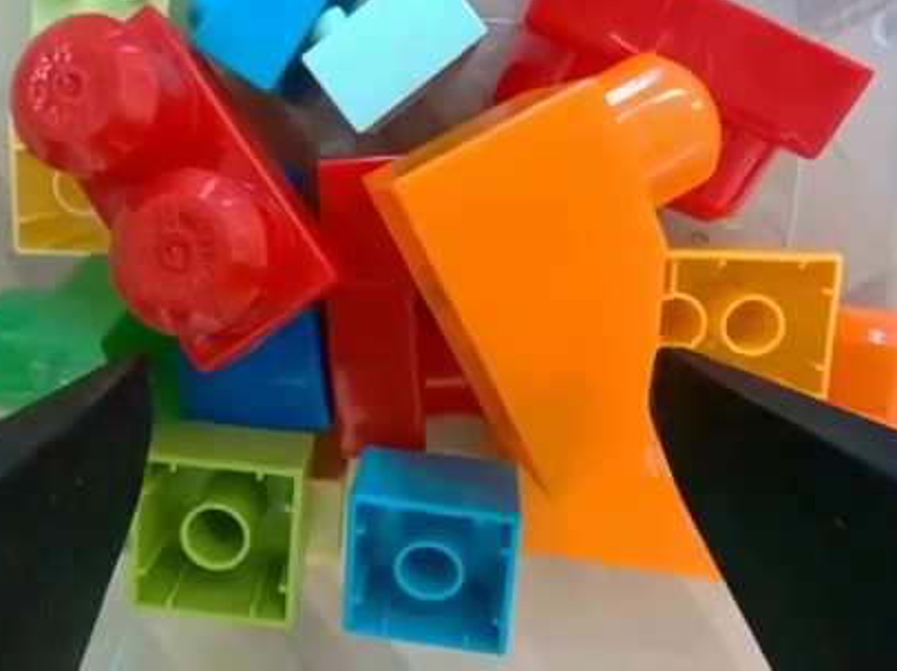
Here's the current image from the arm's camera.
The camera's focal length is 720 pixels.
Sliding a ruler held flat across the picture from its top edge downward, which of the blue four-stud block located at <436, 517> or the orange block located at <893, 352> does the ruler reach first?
The orange block.
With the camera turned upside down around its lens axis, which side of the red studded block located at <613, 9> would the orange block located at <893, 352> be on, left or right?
Left.
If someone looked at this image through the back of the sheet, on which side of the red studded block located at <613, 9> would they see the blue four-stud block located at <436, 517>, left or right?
Right.
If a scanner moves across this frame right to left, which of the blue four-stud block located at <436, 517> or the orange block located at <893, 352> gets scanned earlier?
The orange block.
